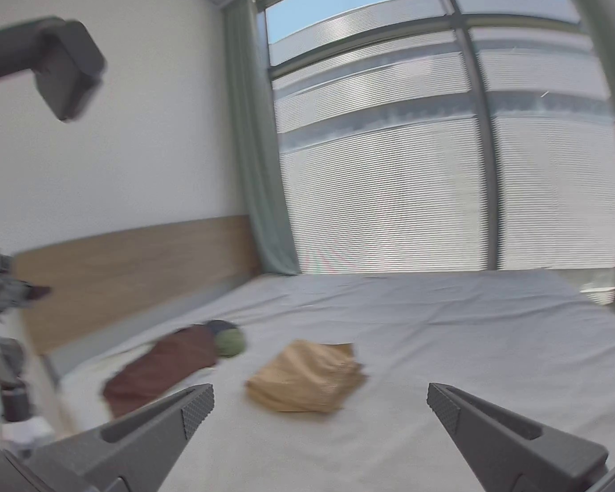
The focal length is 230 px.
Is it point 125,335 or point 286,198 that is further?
point 286,198

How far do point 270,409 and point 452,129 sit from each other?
64.80 inches

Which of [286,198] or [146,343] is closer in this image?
[146,343]

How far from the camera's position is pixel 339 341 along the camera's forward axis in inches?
26.69

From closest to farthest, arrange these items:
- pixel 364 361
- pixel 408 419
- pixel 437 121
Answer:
pixel 408 419
pixel 364 361
pixel 437 121

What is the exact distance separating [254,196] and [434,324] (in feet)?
4.55

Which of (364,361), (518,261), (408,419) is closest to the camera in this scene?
(408,419)

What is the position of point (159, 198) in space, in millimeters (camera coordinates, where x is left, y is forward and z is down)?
(808, 1140, -273)

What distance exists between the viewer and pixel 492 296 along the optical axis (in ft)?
2.55

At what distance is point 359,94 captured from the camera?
54.98 inches

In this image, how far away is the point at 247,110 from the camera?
61.87 inches

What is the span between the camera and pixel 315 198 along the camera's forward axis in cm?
161.2

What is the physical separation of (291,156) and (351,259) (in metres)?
0.86

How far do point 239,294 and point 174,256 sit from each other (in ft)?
1.39

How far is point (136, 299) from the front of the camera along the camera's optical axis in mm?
924

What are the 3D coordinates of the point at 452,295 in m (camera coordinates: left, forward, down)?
(-0.627, 0.871, 0.202)

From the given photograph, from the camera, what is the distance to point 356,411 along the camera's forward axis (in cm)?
38.9

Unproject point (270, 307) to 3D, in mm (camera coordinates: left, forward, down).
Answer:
(177, 1049, 284)

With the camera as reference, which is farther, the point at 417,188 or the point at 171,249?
the point at 417,188

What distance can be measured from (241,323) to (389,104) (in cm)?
152.9

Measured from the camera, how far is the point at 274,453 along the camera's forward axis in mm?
311

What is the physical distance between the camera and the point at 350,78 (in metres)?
1.40

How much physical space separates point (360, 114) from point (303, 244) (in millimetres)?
980
